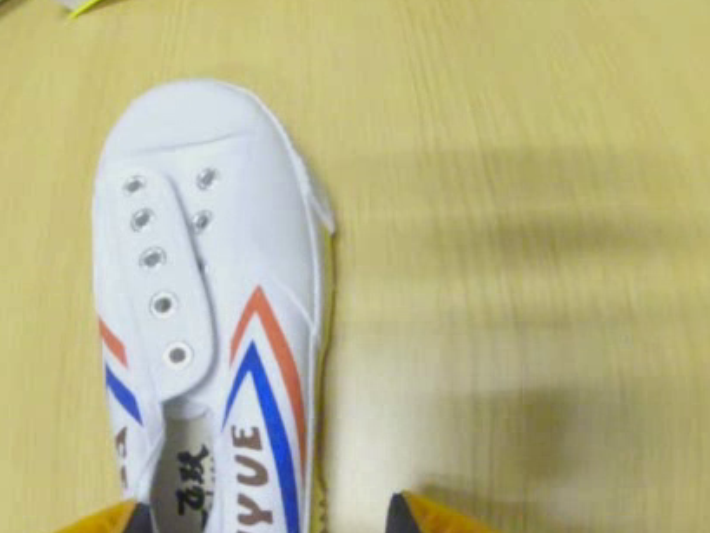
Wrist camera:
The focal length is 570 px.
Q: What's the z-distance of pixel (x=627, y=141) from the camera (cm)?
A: 22.8 cm
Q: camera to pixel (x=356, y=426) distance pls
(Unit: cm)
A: 19.4 cm
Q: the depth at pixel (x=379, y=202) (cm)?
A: 23.0 cm
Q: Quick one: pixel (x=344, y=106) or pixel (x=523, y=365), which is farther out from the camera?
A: pixel (x=344, y=106)
